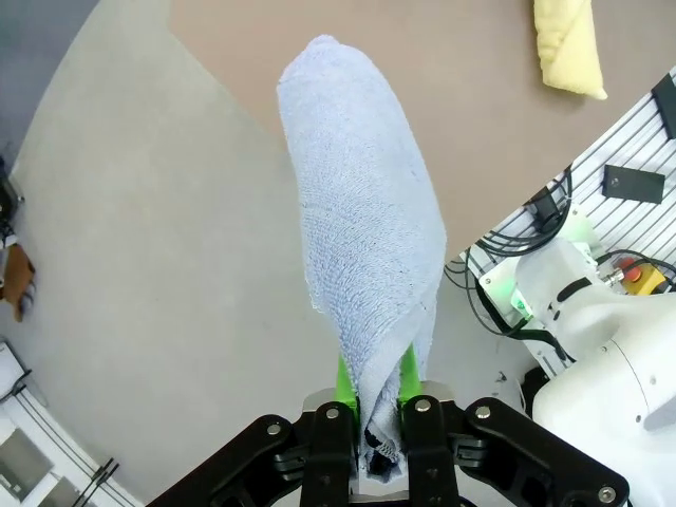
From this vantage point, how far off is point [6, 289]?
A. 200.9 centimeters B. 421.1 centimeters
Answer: A
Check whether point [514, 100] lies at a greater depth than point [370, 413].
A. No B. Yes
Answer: B
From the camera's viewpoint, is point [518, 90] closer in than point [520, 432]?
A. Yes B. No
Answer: B
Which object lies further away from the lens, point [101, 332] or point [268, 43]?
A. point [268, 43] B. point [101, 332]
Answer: B
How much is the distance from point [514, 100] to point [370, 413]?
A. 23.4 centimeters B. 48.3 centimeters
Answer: B
